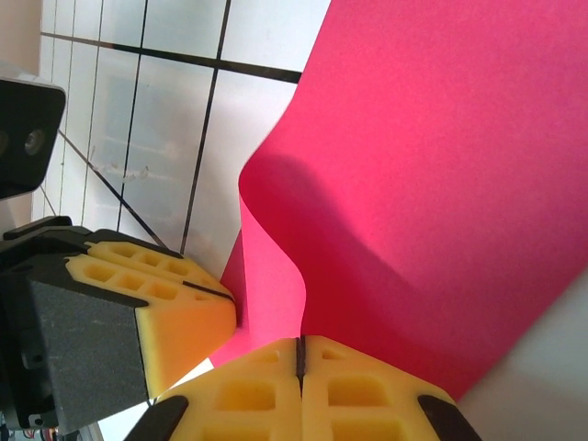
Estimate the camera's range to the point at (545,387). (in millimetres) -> 72 millimetres
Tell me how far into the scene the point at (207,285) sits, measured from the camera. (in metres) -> 0.149 metres
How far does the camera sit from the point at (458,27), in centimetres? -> 8.1 centimetres
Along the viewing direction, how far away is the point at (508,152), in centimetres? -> 7.5 centimetres
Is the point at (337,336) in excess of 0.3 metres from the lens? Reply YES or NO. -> NO
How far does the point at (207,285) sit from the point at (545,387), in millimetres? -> 116 millimetres
